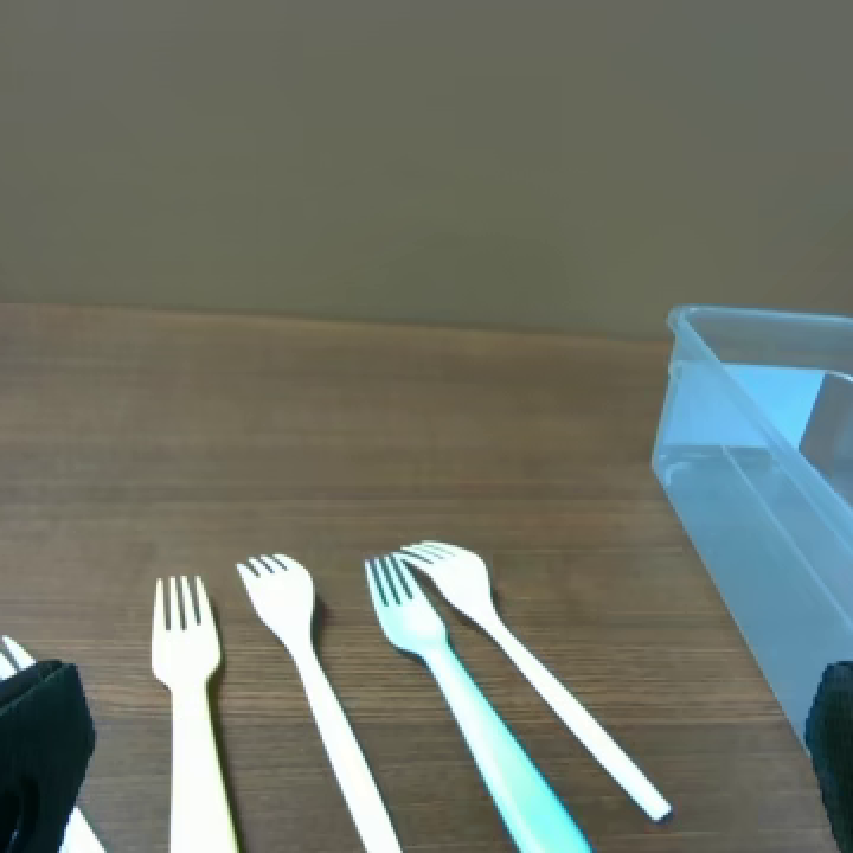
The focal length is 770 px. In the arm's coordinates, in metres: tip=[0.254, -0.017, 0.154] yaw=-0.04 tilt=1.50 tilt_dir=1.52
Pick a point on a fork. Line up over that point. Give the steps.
Fork: at (536, 806)
Where the gripper would land: below the image
Error right in the image: about 0.046 m
Error up in the image: about 0.097 m
Image right, in the arm's axes = (cos(yaw), sin(yaw)) = (cos(-0.04), sin(-0.04)) = (0.999, -0.040)
Image up, in the arm's axes = (-sin(yaw), cos(yaw)) = (0.040, 0.999)
Move = error right * image right + error up * image up = 0.046 * (0.999, -0.040) + 0.097 * (0.040, 0.999) = (0.050, 0.095) m
New position = tip + move = (0.254, -0.017) + (0.050, 0.095) = (0.304, 0.078) m
Distance to move = sqrt(0.050^2 + 0.095^2) = 0.107 m
Lined up to begin with (within 0.02 m)? 0.107 >= 0.02, so no
